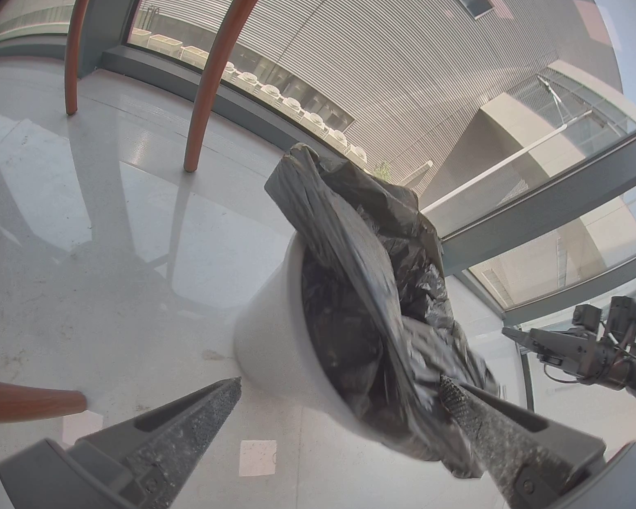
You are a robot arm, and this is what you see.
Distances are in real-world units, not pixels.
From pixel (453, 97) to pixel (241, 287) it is 0.711 meters.
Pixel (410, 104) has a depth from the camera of 0.495 meters.
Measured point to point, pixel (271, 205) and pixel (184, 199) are 0.178 meters apart.
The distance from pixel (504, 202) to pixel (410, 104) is 0.581 meters.
